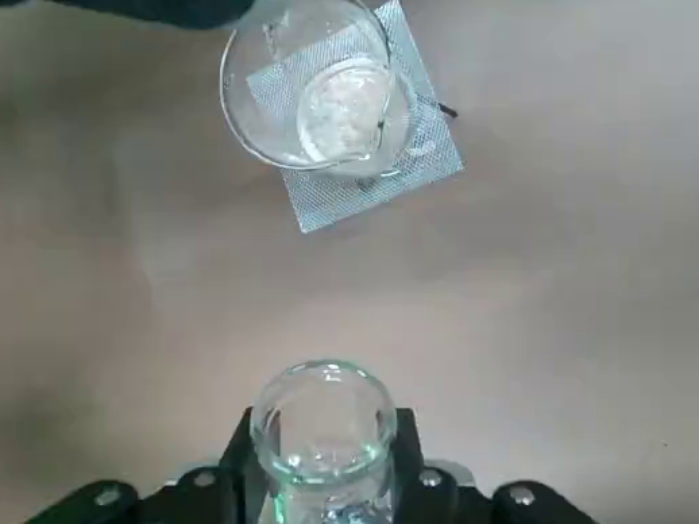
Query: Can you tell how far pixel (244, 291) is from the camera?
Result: 55.1 cm
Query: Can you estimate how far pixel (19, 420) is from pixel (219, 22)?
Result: 67.8 cm
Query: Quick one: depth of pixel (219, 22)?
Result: 13.9 cm
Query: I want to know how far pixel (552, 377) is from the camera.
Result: 47.9 cm
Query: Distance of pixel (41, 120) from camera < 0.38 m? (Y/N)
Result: N
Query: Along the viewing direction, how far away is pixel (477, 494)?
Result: 11.1 cm
